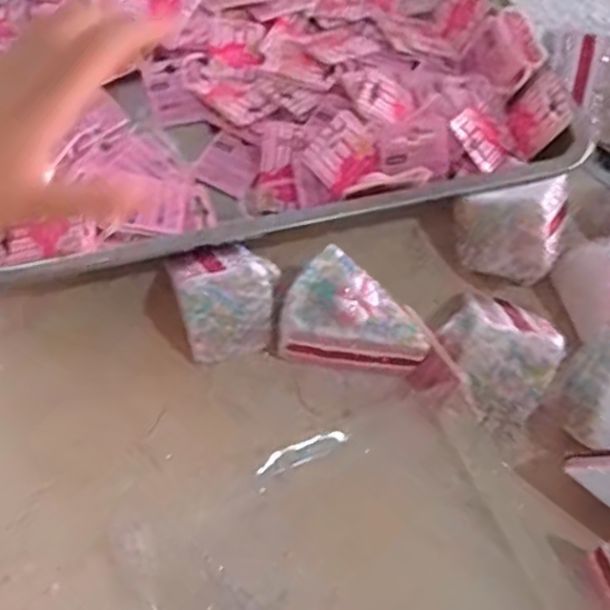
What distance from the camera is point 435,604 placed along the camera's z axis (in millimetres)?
389

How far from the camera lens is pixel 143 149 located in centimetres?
52.1

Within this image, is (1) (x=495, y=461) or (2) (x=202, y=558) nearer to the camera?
(2) (x=202, y=558)

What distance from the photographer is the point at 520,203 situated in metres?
0.449

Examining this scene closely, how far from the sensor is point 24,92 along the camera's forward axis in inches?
12.14

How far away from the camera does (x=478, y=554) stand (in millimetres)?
406

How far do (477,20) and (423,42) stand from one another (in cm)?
4.5

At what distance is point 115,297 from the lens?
0.461 metres

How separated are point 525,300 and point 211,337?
22.7cm

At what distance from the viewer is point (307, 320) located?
0.409 metres

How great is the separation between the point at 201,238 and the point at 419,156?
0.548 feet

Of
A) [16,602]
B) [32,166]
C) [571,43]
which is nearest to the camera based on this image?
[32,166]

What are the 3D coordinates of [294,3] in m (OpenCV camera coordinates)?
(-0.010, -0.248, 0.591)

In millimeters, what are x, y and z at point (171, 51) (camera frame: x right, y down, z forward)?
(-106, -199, 555)

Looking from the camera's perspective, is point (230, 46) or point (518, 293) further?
point (230, 46)

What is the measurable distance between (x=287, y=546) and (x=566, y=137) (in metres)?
0.341

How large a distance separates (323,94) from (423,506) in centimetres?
30.9

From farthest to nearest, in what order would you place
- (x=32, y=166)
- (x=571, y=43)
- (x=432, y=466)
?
(x=571, y=43) > (x=432, y=466) > (x=32, y=166)

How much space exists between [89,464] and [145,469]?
34 millimetres

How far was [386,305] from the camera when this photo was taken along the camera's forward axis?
0.419 metres

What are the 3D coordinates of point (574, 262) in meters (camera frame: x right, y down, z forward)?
(0.173, -0.027, 0.468)

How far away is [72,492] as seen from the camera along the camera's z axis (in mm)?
394

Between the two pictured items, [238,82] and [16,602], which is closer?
[16,602]
